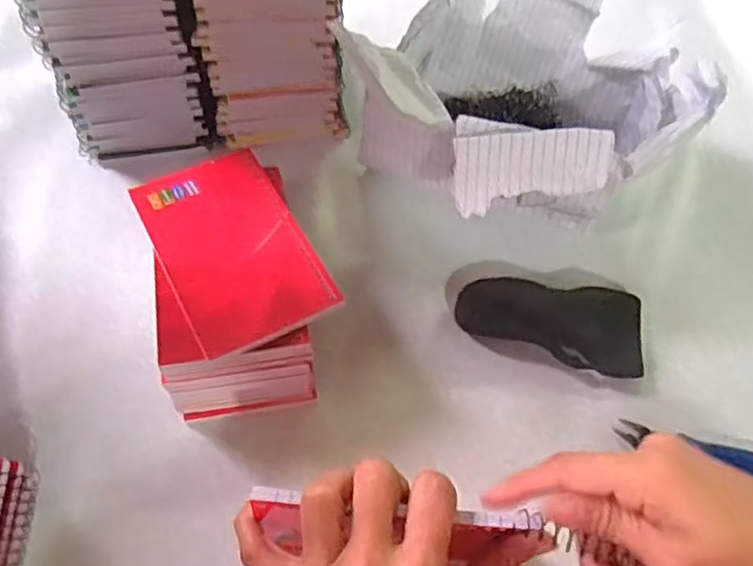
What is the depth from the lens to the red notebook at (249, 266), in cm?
38.5
